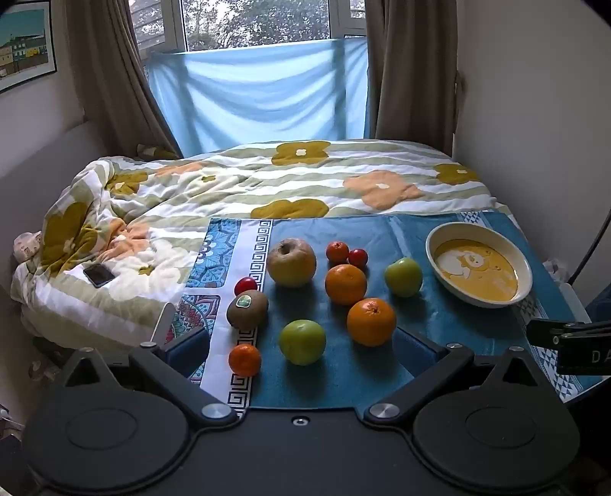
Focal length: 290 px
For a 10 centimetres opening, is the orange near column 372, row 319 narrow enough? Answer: yes
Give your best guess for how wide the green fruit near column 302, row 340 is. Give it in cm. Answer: approx. 5.4 centimetres
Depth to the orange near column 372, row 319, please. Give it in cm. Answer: approx. 31.7 centimetres
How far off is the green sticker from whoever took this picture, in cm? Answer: approx. 36.0 centimetres
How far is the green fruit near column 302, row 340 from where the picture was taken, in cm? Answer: approx. 30.5 centimetres
